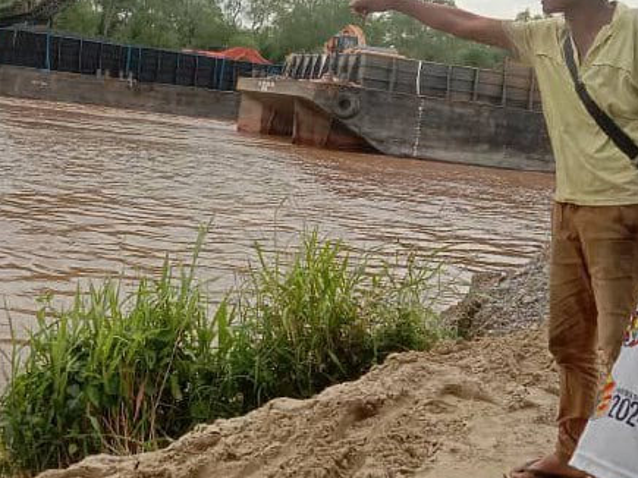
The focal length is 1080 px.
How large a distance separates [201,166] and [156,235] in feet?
25.9

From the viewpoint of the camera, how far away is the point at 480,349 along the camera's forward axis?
529 cm

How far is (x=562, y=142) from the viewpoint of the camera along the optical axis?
3519 mm

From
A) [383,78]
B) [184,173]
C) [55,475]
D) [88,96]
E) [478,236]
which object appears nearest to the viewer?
[55,475]

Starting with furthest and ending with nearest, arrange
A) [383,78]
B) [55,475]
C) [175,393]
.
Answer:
[383,78] → [175,393] → [55,475]

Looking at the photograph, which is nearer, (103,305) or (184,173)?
(103,305)

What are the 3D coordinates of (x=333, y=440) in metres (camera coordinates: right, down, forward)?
(0.05, 0.75, 4.04)

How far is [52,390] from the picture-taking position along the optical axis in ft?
15.3

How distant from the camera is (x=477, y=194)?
18923 millimetres

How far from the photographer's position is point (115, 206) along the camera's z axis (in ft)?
38.3

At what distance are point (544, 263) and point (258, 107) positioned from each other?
23.7m

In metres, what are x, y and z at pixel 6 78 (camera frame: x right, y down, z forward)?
(-11.63, -5.99, 39.02)

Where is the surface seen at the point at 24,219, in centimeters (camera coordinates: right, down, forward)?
(-283, -19, 1011)

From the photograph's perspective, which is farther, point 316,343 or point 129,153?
point 129,153

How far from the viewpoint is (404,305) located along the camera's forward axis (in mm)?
5923

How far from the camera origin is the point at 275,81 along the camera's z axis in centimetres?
2739

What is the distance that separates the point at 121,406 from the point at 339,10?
76543 mm

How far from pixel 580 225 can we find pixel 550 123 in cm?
38

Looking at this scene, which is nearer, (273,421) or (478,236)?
(273,421)

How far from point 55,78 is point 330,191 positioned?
26.7 meters

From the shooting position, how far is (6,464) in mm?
4429

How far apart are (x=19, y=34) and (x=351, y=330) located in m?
38.0

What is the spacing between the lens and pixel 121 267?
8258 mm
